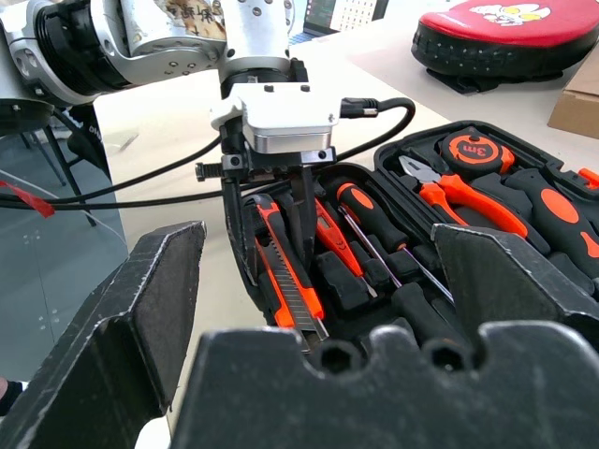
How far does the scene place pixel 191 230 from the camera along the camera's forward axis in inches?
3.69

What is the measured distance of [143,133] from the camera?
49.0 centimetres

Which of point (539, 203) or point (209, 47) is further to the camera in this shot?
point (539, 203)

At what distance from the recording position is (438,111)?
0.471 m

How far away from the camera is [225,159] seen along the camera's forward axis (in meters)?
0.218

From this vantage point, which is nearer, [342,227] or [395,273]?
[395,273]

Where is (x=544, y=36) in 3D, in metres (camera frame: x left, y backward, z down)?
(-0.293, -0.435, -0.219)

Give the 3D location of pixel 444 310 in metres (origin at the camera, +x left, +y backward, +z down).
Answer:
(-0.099, -0.247, 0.058)

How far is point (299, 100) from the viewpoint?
0.601 ft

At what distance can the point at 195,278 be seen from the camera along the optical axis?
0.310ft

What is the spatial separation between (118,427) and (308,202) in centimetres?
19.3

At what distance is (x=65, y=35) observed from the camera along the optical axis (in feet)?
0.743

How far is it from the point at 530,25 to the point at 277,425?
573 mm

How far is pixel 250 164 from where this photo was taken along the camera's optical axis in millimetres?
213

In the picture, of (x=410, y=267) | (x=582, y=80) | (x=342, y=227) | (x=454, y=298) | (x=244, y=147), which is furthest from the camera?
(x=582, y=80)

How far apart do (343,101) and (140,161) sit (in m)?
0.291

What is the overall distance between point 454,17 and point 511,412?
1.878 ft

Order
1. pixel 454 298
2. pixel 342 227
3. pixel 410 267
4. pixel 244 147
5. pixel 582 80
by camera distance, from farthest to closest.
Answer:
pixel 582 80 → pixel 342 227 → pixel 410 267 → pixel 244 147 → pixel 454 298

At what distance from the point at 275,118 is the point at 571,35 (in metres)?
0.457

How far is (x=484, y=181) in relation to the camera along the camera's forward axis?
1.039 ft

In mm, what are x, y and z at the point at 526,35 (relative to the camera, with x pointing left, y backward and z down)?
(-274, -438, -222)

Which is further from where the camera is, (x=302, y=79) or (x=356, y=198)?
(x=356, y=198)
